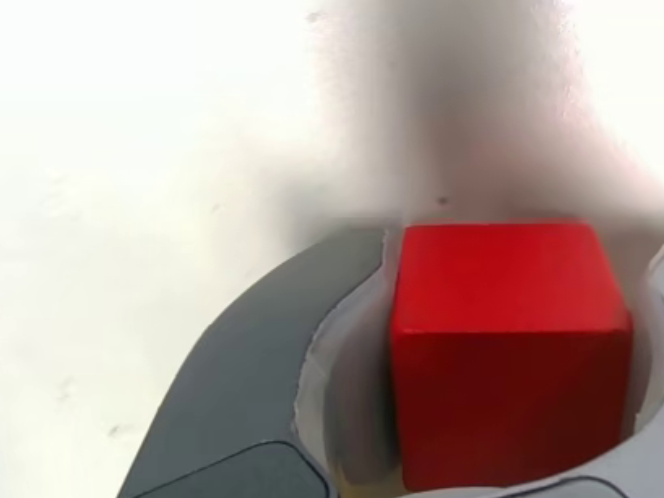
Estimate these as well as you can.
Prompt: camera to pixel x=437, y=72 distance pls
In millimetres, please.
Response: Pixel x=437, y=72 sits about 135 millimetres away.

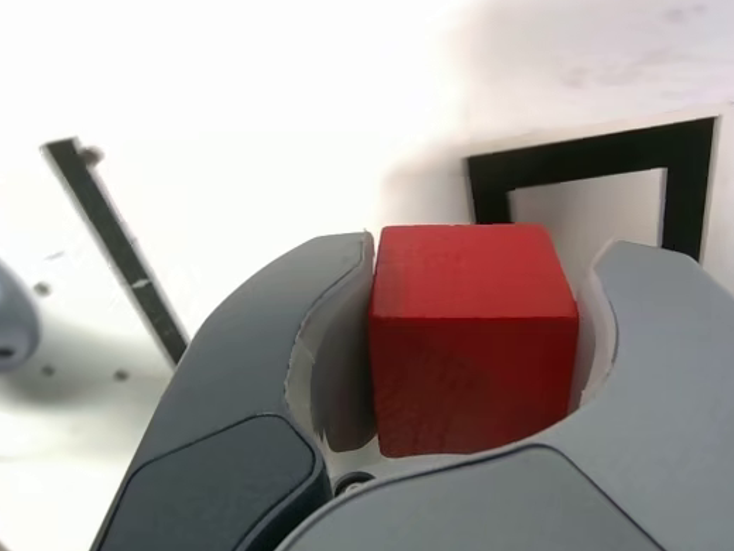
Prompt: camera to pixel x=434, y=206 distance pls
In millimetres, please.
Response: Pixel x=434, y=206 sits about 244 millimetres away.

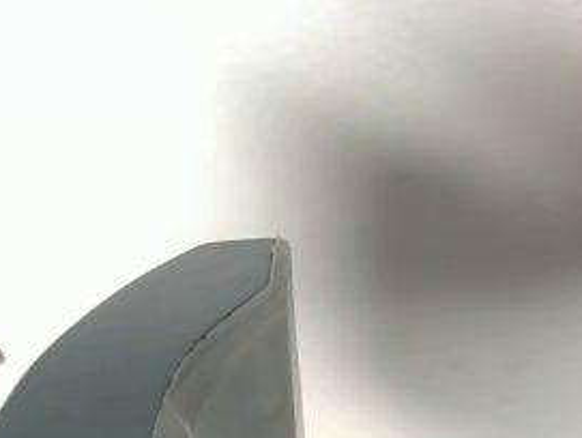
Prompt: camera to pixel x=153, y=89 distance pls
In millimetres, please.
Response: Pixel x=153, y=89 sits about 241 millimetres away.

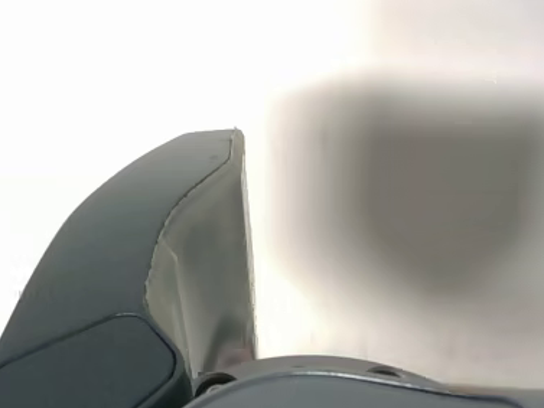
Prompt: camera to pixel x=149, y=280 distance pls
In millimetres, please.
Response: Pixel x=149, y=280 sits about 81 millimetres away.

